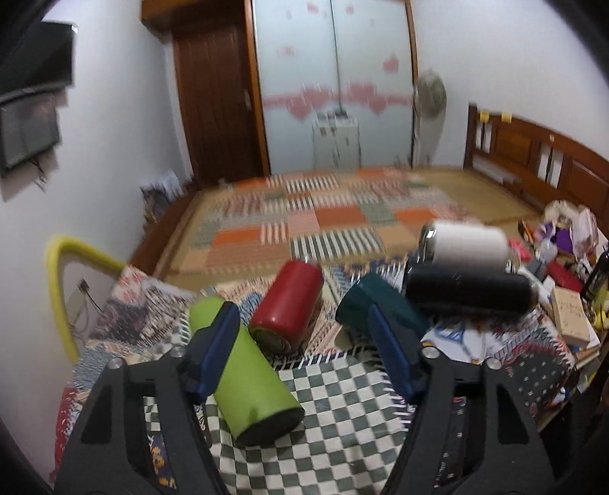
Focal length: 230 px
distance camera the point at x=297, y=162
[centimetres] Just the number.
207.2
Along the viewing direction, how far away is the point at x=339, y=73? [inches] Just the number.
64.4
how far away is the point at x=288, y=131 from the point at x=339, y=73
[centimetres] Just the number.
72.4
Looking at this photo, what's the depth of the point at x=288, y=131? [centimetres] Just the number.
190.2
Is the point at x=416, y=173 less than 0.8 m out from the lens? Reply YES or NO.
NO
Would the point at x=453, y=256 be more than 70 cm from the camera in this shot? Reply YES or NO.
NO
